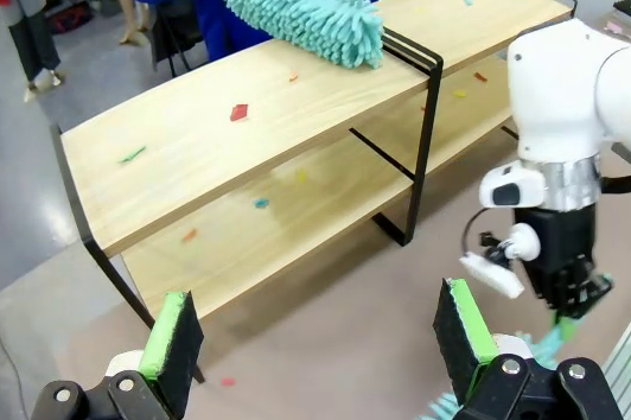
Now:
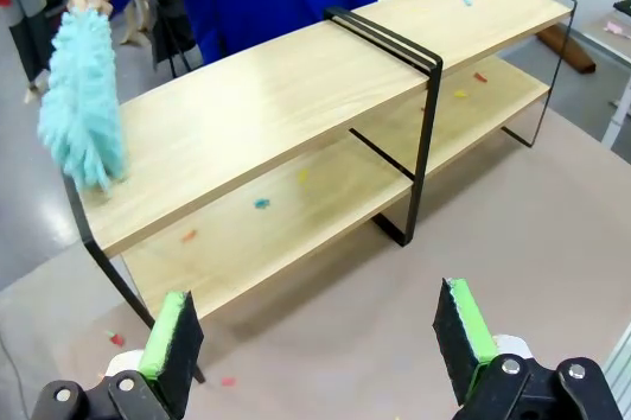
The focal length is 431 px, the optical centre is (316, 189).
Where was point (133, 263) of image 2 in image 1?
[133, 263]
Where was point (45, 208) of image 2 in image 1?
[45, 208]
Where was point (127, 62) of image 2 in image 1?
[126, 61]
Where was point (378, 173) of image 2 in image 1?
[378, 173]
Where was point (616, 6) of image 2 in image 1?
[616, 6]
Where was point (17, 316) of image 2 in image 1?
[16, 315]
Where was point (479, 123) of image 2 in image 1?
[480, 123]
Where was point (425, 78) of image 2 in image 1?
[425, 78]
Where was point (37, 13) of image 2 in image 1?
[36, 13]
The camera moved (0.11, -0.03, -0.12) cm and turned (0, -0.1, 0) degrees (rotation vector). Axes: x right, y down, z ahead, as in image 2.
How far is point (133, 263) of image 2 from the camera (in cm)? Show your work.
In image 1: (133, 263)
Lens distortion: too large to triangulate
Estimated depth ~ 53.8 cm
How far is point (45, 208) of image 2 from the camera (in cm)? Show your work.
In image 1: (45, 208)
Lens distortion: too large to triangulate
Estimated depth ~ 178.0 cm
